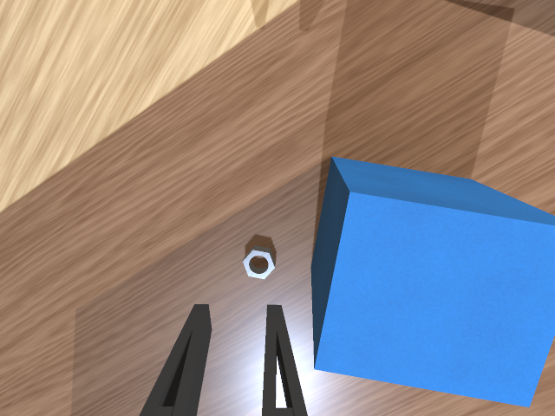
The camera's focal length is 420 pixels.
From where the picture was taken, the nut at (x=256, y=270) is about 19.4 cm away.
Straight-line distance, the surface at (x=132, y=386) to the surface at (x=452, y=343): 16.9 cm.
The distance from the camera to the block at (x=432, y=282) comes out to 11.1 cm.
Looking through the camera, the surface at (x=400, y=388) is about 20.8 cm away.
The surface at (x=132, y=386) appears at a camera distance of 21.8 cm.
